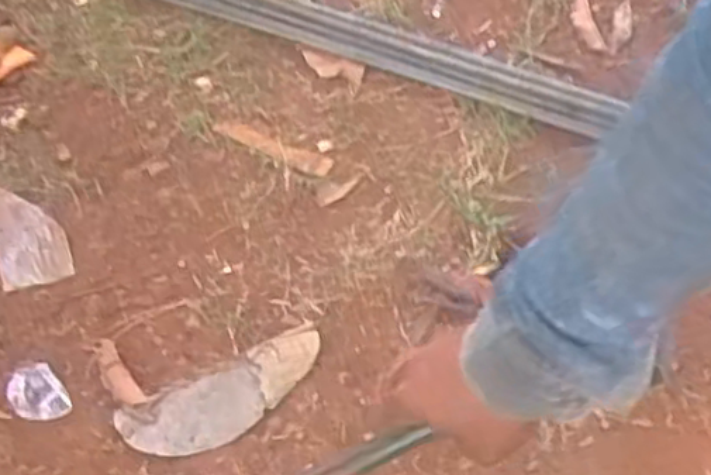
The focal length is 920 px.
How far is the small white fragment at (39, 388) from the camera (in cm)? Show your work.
Edge pixels: (5, 393), (68, 393)
True size ~ 4.8 cm
Apparent size = 68 - 5 = 63 px
Distance = focal length * true size / apparent size = 920 * 4.8 / 63 = 70.1 cm
